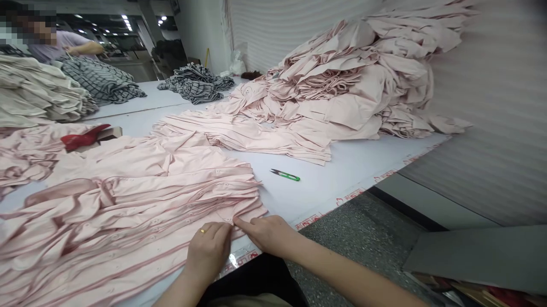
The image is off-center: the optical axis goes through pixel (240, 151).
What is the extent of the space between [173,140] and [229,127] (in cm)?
24.5

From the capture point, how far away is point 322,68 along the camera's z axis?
529 mm

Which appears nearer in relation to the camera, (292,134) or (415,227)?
(292,134)

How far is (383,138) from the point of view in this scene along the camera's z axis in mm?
645

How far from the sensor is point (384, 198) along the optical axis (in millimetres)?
1303

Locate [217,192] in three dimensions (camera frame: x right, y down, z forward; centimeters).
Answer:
(-6.7, 15.4, 38.2)

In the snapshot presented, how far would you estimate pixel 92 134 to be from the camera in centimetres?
66.6

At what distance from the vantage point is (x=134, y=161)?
1.415ft

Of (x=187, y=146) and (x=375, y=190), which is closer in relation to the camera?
(x=187, y=146)

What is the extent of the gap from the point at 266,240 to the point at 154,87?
1951 mm

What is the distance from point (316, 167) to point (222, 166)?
1.123ft

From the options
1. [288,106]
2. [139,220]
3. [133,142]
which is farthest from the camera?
[288,106]

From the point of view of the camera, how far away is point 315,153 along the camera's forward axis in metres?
0.531

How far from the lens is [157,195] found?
37.7cm

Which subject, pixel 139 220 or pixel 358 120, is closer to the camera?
pixel 139 220

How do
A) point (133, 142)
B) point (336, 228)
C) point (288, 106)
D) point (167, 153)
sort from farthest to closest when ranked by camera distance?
point (336, 228) → point (288, 106) → point (133, 142) → point (167, 153)

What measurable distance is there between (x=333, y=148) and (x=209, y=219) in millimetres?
596

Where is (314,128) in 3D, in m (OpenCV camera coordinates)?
(0.336, -0.140, 0.611)

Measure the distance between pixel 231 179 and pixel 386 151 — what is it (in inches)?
26.65

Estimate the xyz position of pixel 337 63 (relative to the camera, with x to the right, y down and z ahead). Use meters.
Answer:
(0.360, -0.437, 0.496)

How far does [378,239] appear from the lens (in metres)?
1.026

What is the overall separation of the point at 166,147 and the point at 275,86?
709 millimetres

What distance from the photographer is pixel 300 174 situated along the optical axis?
463mm
